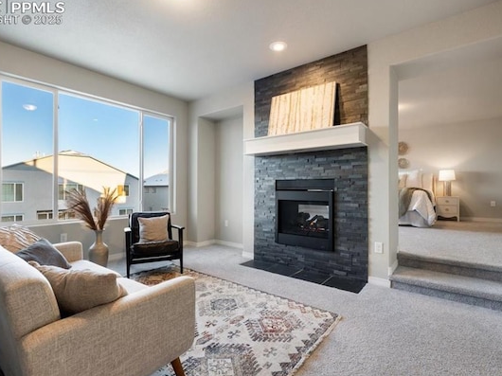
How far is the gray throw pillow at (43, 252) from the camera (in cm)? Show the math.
Edges: (15, 253), (71, 266)
Actual span ≈ 37.5 cm
Apparent span = √((71 − 15)² + (266 − 253)²) = 57 px
Focal length ≈ 260 px
Distance from the camera = focal length × actual span / apparent span = 260 × 37.5 / 57 = 171.1 cm
